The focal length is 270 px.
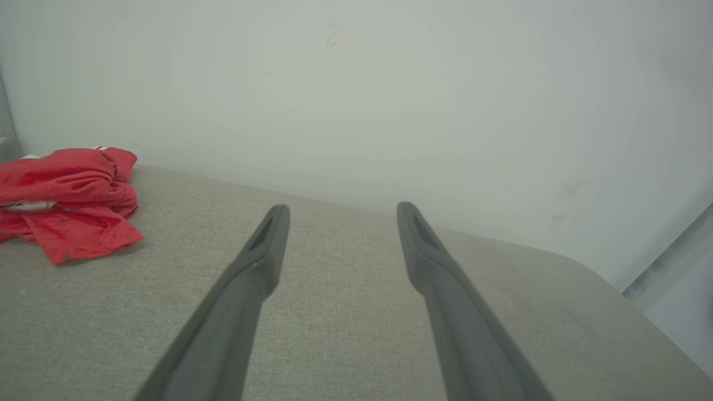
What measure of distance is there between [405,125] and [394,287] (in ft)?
1.308

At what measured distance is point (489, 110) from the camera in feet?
2.035

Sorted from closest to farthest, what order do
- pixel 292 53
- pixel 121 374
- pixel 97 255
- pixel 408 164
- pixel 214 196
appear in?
1. pixel 121 374
2. pixel 97 255
3. pixel 214 196
4. pixel 292 53
5. pixel 408 164

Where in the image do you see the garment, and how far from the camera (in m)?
(67,201), 0.250 m

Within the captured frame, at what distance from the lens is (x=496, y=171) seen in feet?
2.280

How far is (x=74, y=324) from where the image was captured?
19.5cm

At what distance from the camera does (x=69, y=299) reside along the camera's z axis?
0.688 ft

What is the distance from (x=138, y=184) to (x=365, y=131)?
427 mm

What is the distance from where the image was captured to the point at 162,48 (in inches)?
20.10

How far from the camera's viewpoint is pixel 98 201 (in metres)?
0.268

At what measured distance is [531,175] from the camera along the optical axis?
710mm

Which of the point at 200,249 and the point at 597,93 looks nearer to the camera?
the point at 200,249

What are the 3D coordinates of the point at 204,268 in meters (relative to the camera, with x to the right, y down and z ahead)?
(-0.157, 0.079, 0.276)

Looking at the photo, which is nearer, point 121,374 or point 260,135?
point 121,374

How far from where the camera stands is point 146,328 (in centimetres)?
21.1

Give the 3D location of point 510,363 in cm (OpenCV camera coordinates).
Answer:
(2.9, 3.3, 5.1)

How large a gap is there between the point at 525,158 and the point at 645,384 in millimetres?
497

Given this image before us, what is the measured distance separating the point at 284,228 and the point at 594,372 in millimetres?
430
